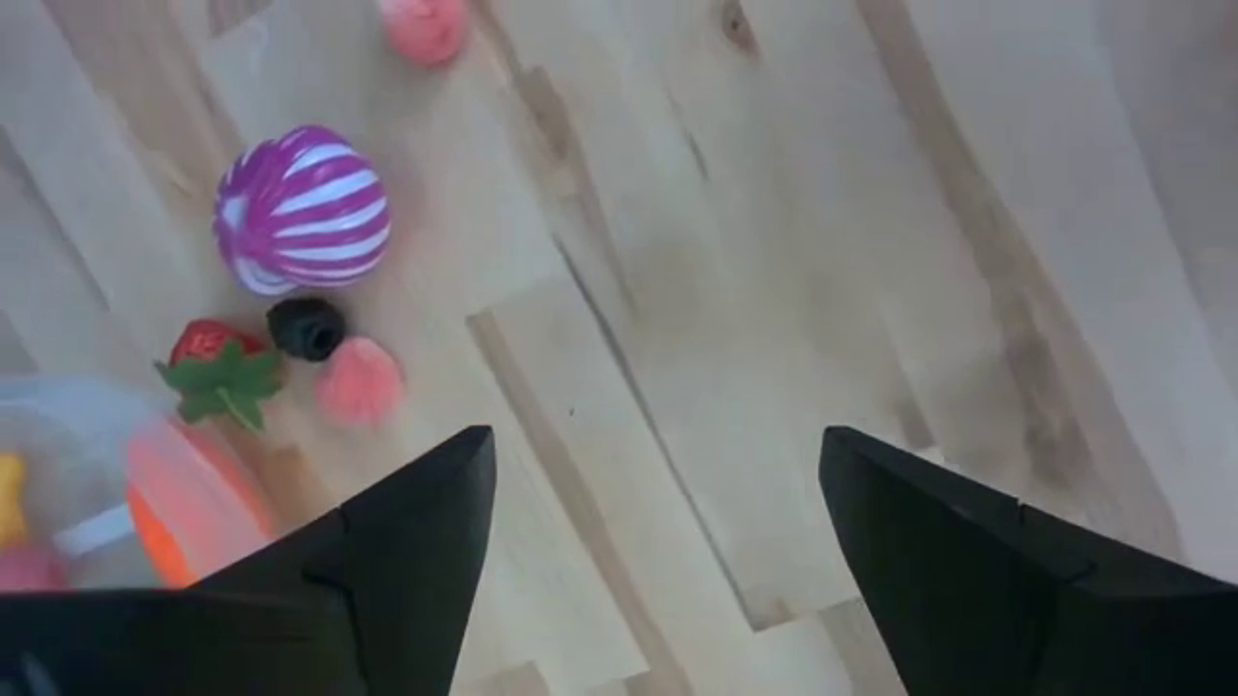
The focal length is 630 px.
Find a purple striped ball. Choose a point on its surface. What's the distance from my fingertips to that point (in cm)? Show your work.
Where the fingertips would meet: at (679, 453), depth ≈ 10.9 cm
Purple striped ball: at (302, 215), depth ≈ 18.4 cm
Ahead = object depth − fingertip depth = 18.4 − 10.9 = 7.5 cm
Right of the fingertips ≈ -10.3 cm
Down from the fingertips ≈ -5.7 cm
Straight-line distance = √(ahead² + right² + down²) = √(7.5² + (-10.3)² + (-5.7)²) = 14.0 cm
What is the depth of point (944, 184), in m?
0.200
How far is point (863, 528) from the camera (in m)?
0.093
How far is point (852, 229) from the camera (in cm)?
20.7
